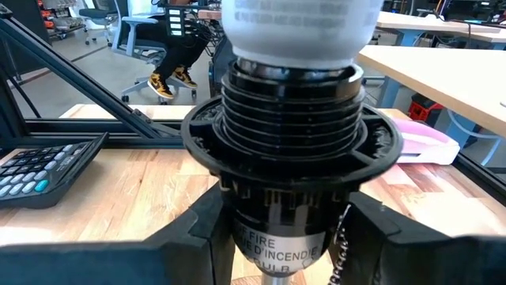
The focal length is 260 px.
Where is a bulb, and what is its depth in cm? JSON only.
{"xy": [296, 34], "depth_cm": 5.5}
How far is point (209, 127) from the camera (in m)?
0.077
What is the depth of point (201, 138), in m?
0.075
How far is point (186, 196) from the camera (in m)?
0.315
